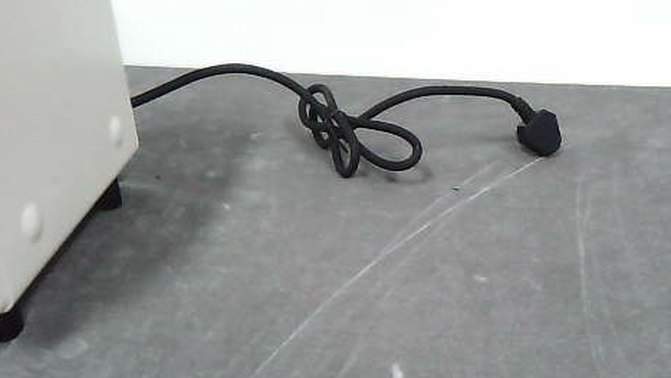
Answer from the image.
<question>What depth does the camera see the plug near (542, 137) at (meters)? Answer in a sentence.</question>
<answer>Measured from the camera, the plug near (542, 137) is 0.526 meters away.</answer>
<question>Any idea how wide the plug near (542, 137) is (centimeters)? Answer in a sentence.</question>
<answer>Edge to edge, the plug near (542, 137) spans 3.3 centimeters.</answer>
